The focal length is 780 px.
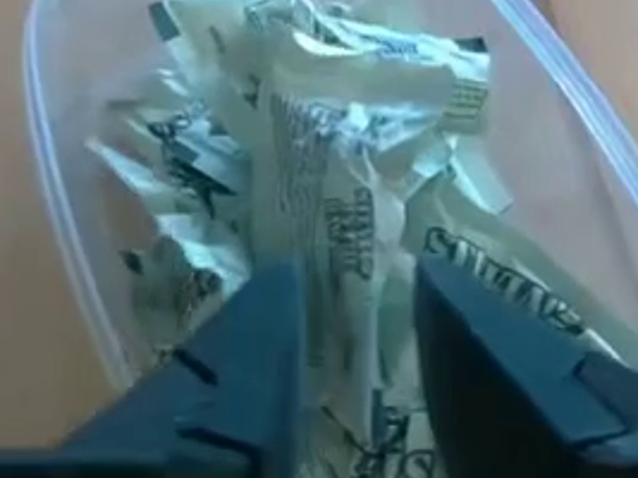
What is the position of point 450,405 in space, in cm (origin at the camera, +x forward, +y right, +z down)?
(9.2, 1.5, 1.9)

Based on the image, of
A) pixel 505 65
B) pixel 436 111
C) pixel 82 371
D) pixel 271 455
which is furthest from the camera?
pixel 505 65

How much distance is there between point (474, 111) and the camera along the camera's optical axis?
0.475ft

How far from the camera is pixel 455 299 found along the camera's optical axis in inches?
3.62

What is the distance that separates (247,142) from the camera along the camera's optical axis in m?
0.131

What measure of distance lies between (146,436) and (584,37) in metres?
0.187

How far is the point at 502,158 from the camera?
19.2cm

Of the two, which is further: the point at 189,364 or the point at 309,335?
the point at 309,335

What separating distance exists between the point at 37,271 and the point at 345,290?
3.21 inches

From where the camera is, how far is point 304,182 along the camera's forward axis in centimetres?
11.9

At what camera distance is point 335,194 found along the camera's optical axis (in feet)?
0.376

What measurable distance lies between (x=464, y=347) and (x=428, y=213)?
0.048 metres

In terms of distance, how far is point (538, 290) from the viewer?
0.433ft

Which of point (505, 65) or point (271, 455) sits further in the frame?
point (505, 65)

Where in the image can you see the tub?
(51, 1)

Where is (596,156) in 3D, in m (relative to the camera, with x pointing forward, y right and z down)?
(0.197, 0.070, -0.021)

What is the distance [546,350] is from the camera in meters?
0.079

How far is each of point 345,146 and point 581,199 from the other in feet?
0.320
